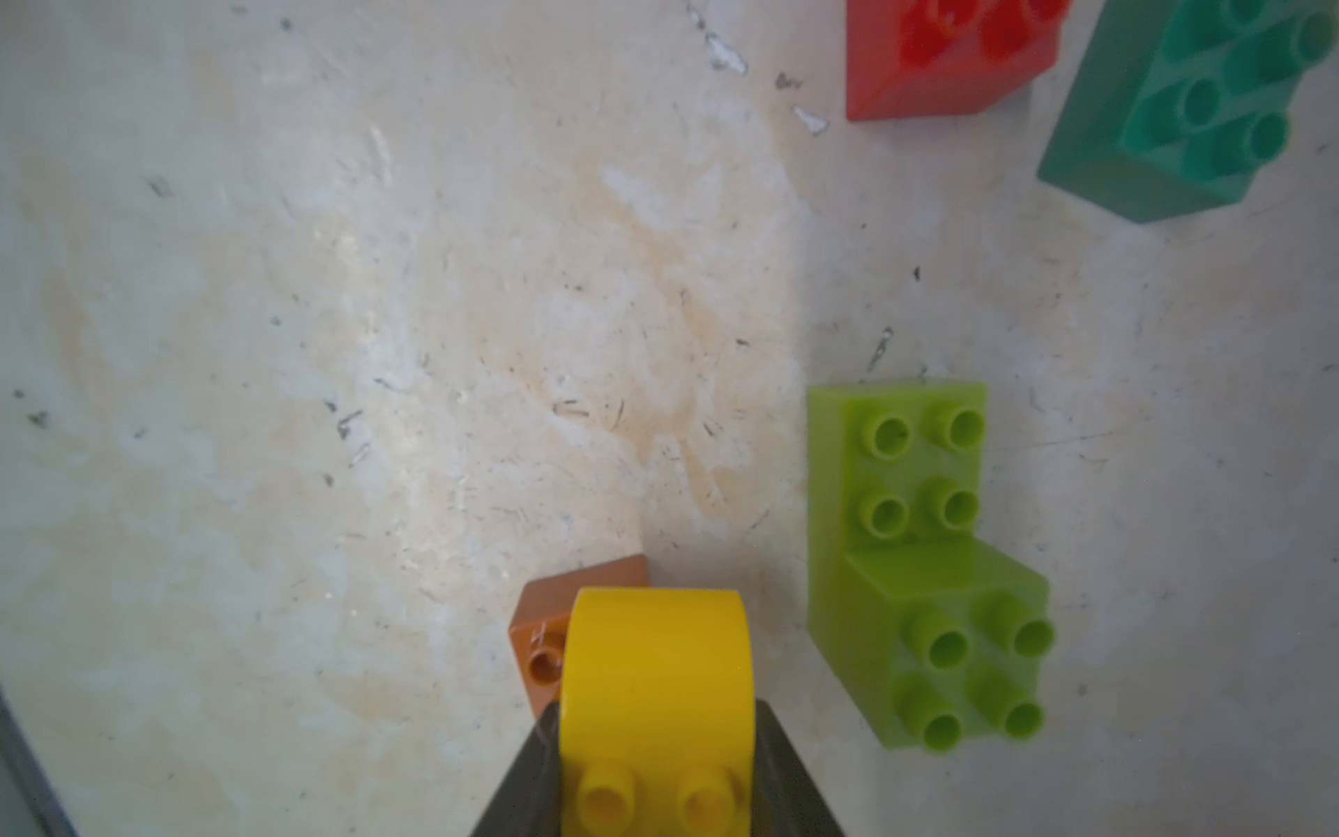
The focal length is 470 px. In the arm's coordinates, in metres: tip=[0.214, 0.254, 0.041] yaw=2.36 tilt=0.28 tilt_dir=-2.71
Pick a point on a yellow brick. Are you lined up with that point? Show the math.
Yellow brick: at (657, 667)
Where the gripper would land: (664, 712)
Offset right in the image ≈ -0.003 m
Offset up in the image ≈ 0.021 m
Image right, in the arm's axes = (cos(yaw), sin(yaw)) = (cos(2.36), sin(2.36)) = (-0.710, 0.704)
Image up, in the arm's axes = (-sin(yaw), cos(yaw)) = (-0.704, -0.710)
Move = offset right · image right + offset up · image up = -0.003 · (-0.710, 0.704) + 0.021 · (-0.704, -0.710) = (-0.013, -0.017) m
Goal = tip + move = (0.214, 0.254) + (-0.013, -0.017) = (0.201, 0.237) m
Distance to move = √((-0.013)² + (-0.017)²) = 0.021 m
Lined up (within 0.02 m)? 0.021 ≥ 0.02, so no
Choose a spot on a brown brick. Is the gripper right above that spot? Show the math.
Brown brick: at (545, 629)
Where the gripper would land: (664, 712)
Offset right in the image ≈ -0.025 m
Offset up in the image ≈ 0.012 m
Image right, in the arm's axes = (cos(yaw), sin(yaw)) = (cos(2.36), sin(2.36)) = (-0.710, 0.704)
Image up, in the arm's axes = (-sin(yaw), cos(yaw)) = (-0.704, -0.710)
Move = offset right · image right + offset up · image up = -0.025 · (-0.710, 0.704) + 0.012 · (-0.704, -0.710) = (0.009, -0.026) m
Goal = tip + move = (0.214, 0.254) + (0.009, -0.026) = (0.223, 0.228) m
Distance to move = √(0.009² + (-0.026)²) = 0.028 m
Lined up (within 0.02 m)? 0.028 ≥ 0.02, so no
